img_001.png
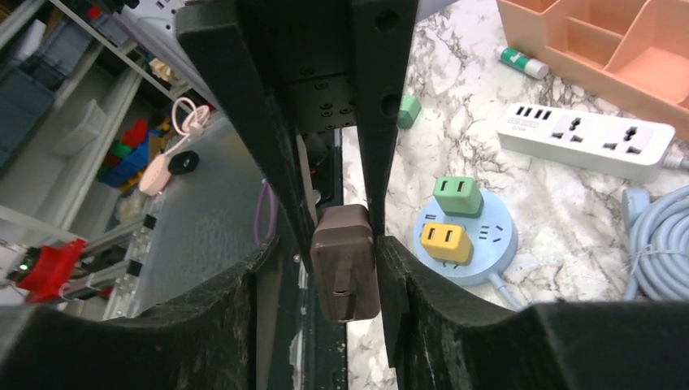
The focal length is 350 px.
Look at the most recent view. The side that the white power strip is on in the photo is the right.
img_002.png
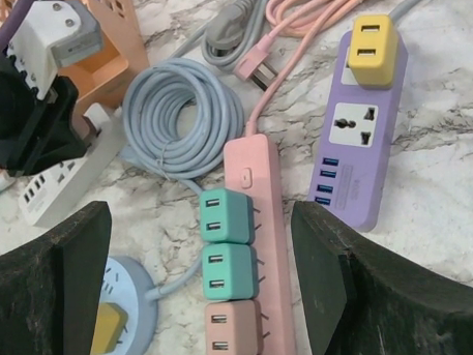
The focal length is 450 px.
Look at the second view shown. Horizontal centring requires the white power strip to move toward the right.
